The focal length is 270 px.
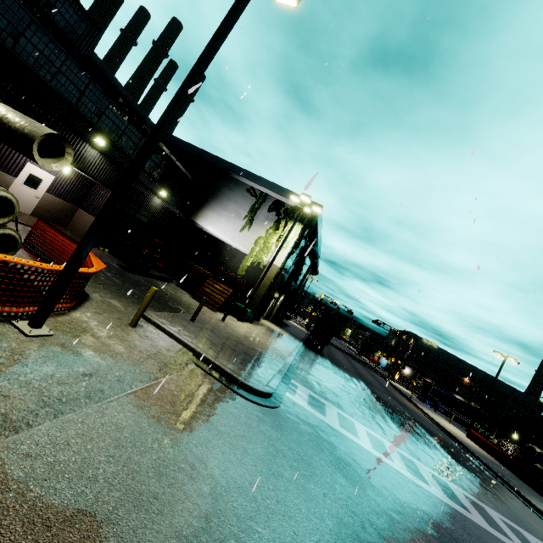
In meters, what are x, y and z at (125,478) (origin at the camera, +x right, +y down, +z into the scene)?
(-1.95, 2.77, 3.64)

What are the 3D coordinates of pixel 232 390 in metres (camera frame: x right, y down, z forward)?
(-1.18, 3.56, 8.12)

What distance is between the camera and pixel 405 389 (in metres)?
49.8

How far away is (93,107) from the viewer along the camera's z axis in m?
13.2

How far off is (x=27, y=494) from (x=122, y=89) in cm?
4235

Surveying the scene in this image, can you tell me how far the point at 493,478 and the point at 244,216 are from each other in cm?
2483

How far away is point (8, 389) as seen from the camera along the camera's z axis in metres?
3.79

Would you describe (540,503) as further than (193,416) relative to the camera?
Yes

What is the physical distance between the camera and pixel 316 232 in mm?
25781

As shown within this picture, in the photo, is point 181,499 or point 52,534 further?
point 181,499

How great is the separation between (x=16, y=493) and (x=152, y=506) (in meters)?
1.48

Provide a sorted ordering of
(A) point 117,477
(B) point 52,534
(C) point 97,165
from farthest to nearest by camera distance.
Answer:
(C) point 97,165 > (A) point 117,477 > (B) point 52,534

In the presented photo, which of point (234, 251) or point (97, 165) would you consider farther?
point (234, 251)

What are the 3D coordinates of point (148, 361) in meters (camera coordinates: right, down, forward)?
(-3.06, 2.24, 6.73)

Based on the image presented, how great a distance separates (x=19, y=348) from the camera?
468cm

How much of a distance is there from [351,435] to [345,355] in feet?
141

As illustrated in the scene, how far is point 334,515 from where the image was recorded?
5.29m

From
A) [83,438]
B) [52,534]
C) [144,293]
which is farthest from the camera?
[144,293]

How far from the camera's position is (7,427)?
337 centimetres

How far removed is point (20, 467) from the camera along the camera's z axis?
3.06 metres

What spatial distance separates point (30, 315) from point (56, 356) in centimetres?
133

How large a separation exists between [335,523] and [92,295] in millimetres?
8921

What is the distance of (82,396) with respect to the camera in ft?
14.8
